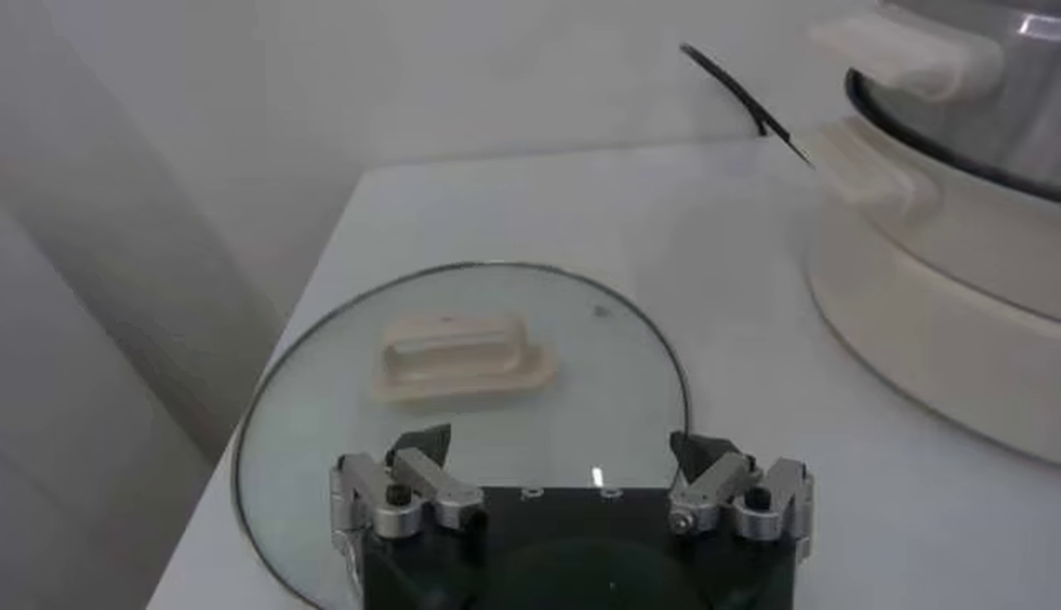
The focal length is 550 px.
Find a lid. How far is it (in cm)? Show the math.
Location: (566, 406)
Opposite edges: (234, 499), (659, 333)
Size in pixels = sqrt((659 - 234)**2 + (499 - 333)**2) = 456 px
Actual size ~ 27.8 cm
Distance = focal length * actual size / size in pixels = 550 * 27.8 / 456 = 33.5 cm
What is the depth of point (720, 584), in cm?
12.2
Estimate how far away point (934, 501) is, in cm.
27.6
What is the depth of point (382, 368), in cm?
31.7
